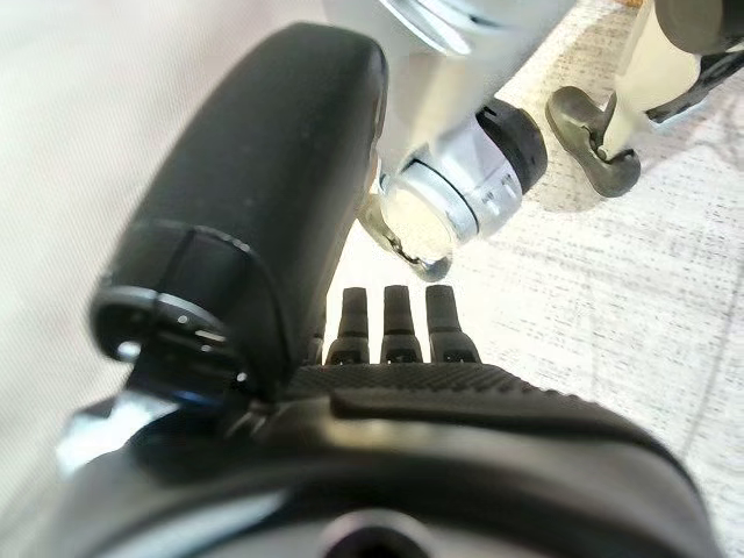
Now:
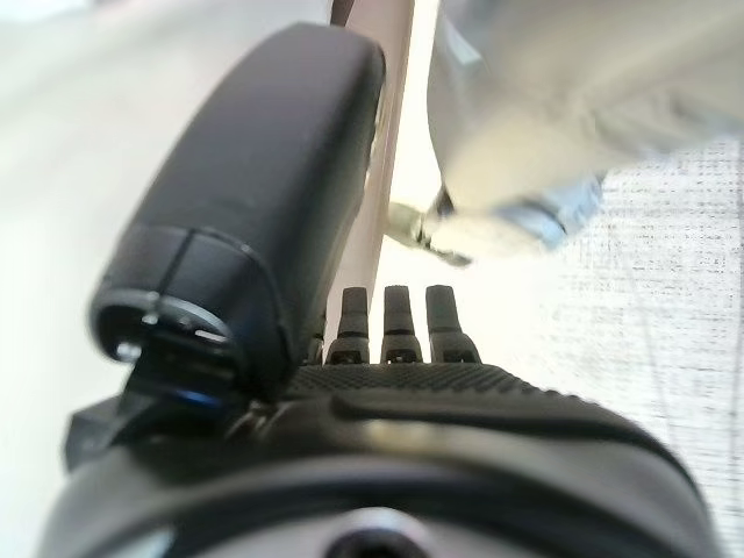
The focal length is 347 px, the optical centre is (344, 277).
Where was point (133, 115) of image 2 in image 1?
[134, 23]
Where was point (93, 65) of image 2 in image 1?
out of view
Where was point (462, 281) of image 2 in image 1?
hidden
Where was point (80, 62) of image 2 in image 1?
out of view
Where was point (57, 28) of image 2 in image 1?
out of view
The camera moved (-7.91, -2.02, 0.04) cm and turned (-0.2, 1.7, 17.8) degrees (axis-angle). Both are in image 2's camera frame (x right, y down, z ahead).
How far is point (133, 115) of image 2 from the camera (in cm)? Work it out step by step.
In image 1: (134, 23)
Lens distortion: small
With the camera's turn undone = (134, 23) rotated by (0.2, -1.7, -17.8) degrees = (49, 95)
Disparity in x = 49 - 133 = -84 px
Pixels from centre = 49 - 344 = -295 px
Depth = (focal length * move right - pixels from centre * move ahead) / disparity = (347 * (-7.91) - (-295) * 0.04) / (-84) = (-2744.77 - (-11.8)) / (-84) = -2732.97 / (-84) = 32.5 cm
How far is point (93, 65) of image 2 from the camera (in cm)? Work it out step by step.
In image 1: out of view, so can't triangulate
Depth by eye ~ 30.6 cm
